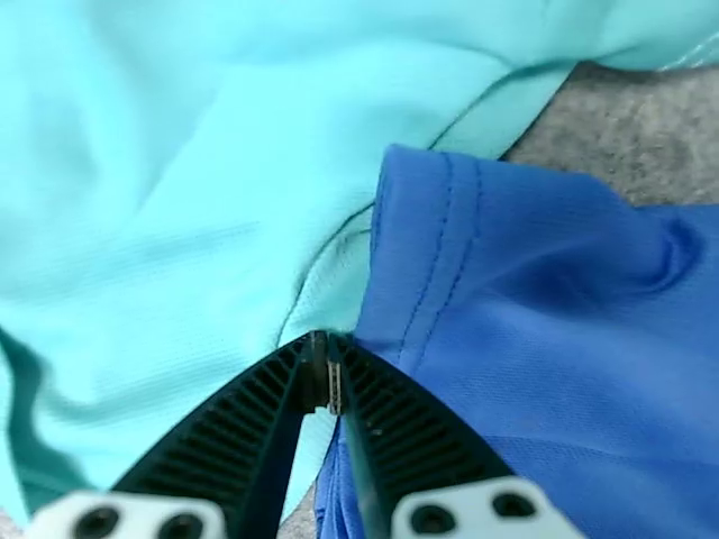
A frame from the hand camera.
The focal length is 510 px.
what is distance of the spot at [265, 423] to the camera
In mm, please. 96 mm
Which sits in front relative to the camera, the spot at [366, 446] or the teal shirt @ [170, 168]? the spot at [366, 446]
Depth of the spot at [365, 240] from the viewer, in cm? 12.3 cm
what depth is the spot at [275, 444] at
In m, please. 0.095 m
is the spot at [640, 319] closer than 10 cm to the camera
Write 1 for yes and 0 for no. 0
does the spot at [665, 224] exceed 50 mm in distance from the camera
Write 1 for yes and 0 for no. 1
